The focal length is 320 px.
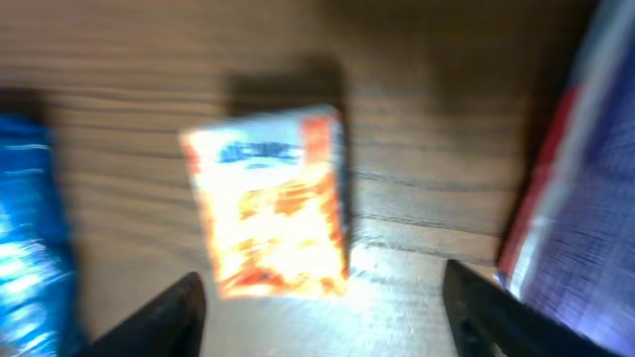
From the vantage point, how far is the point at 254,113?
0.133m

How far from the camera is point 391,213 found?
0.138 m

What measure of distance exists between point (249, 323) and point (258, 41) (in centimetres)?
14.3

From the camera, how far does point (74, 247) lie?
17.7 centimetres

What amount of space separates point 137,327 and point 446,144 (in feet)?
0.374

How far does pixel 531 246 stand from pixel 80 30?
208 mm

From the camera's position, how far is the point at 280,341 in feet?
0.577

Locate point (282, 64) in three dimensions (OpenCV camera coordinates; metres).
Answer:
(-0.013, -0.043, 0.124)

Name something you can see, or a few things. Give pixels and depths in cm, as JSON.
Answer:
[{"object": "orange snack packet", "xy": [273, 202], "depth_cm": 11.3}]

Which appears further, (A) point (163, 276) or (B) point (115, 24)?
(A) point (163, 276)

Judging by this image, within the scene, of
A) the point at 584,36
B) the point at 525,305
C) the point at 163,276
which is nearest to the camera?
the point at 525,305

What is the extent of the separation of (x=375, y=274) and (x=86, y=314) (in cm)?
17.8

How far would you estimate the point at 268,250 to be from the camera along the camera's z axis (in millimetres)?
119

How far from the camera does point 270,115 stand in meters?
0.132

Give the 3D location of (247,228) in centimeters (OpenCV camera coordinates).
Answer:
(-2.4, 1.9, 11.7)

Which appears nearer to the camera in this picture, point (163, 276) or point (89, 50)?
point (89, 50)

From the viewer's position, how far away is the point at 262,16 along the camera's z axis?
0.119 metres

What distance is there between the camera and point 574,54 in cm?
10.7
